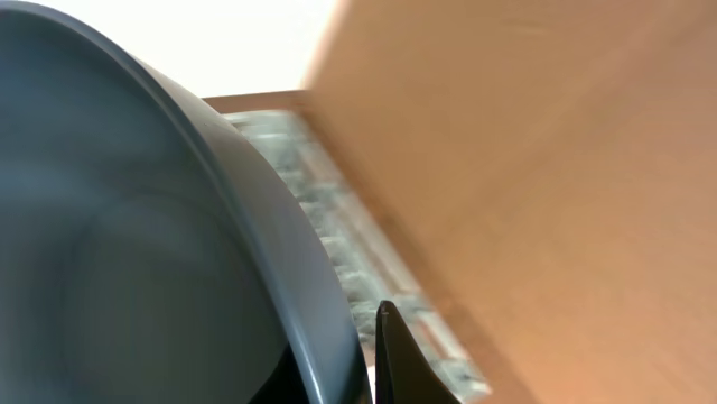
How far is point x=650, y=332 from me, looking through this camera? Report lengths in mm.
about 433 millimetres
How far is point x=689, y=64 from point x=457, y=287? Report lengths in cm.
about 41.3 centimetres
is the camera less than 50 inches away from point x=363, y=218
yes
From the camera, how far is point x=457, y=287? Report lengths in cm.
about 61.4 centimetres
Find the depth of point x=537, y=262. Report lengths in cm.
about 50.7 centimetres
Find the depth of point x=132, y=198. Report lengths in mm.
about 141 millimetres
